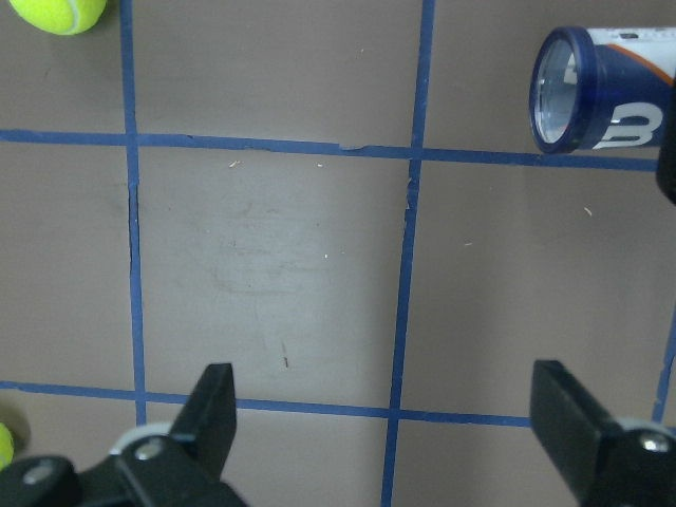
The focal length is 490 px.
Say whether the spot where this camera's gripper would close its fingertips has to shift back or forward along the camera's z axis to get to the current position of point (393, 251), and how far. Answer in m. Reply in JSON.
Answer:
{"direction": "forward", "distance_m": 0.267}

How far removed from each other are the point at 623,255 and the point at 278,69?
327 mm

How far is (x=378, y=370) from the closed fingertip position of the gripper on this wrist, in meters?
0.300

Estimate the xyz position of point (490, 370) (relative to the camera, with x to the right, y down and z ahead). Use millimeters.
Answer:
(130, 107, 446)

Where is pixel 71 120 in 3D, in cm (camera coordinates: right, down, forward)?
(-23.1, -11.0, 41.2)

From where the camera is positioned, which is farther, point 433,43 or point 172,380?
point 172,380

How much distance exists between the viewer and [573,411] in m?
0.117

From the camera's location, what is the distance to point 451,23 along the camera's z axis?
385 millimetres

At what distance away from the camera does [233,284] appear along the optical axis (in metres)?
0.438

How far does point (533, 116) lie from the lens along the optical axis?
338mm

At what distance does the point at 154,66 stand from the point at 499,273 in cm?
33.4

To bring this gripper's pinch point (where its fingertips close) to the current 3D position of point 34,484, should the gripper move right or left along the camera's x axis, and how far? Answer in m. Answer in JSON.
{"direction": "left", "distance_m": 0.068}

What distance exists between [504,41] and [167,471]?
0.392 meters

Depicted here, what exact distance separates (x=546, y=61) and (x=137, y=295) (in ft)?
1.242

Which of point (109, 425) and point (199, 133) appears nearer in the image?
point (199, 133)

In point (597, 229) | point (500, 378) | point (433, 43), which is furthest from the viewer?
point (500, 378)

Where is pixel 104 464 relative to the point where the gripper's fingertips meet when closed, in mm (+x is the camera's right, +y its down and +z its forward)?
(-63, 6, -55)

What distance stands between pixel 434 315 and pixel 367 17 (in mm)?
253

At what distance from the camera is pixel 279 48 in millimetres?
394

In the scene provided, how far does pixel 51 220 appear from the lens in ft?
1.416

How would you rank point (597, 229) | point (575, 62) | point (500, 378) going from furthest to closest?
1. point (500, 378)
2. point (597, 229)
3. point (575, 62)

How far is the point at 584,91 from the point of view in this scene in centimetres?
29.1

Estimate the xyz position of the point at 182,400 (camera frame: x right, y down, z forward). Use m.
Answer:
(-0.155, 0.140, 0.465)

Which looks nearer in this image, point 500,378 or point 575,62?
point 575,62

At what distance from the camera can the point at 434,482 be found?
1.552ft

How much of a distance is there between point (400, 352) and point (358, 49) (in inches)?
10.25

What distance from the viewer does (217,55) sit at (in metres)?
0.397
